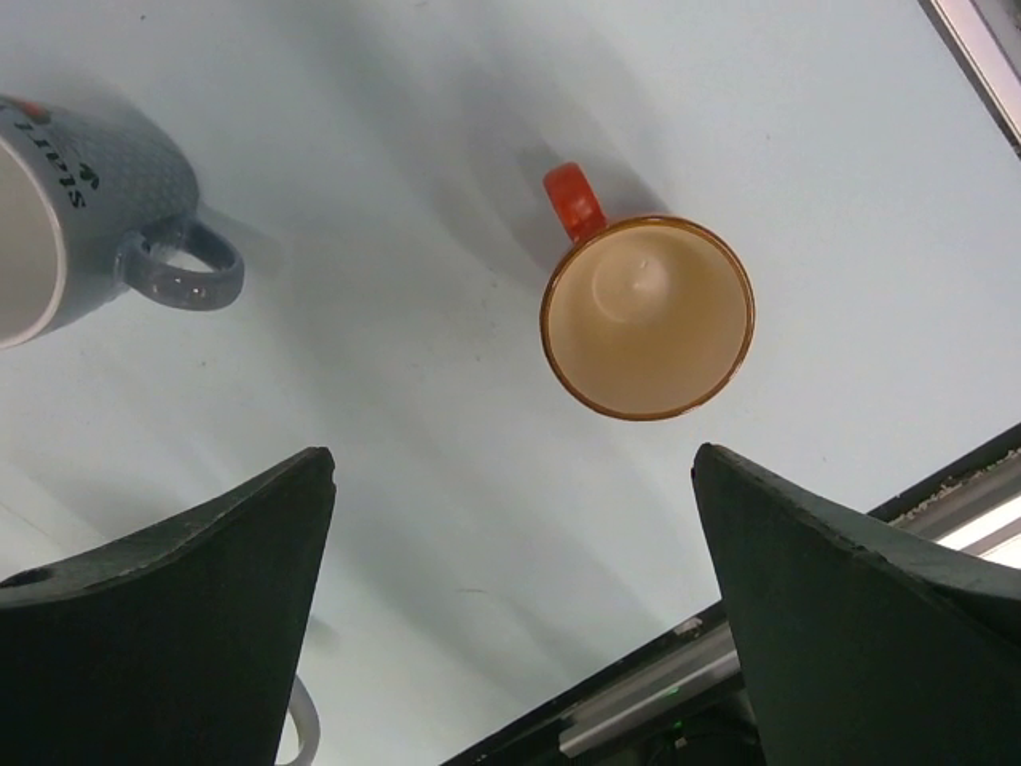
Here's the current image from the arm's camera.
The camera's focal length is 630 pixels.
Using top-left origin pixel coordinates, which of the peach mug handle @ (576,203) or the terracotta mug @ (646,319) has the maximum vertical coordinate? The terracotta mug
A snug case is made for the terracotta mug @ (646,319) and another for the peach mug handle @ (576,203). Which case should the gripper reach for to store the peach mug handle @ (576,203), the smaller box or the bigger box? The smaller box
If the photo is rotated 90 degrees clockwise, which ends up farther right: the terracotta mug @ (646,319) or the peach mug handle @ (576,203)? The peach mug handle
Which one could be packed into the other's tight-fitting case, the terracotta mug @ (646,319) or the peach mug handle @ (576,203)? The peach mug handle
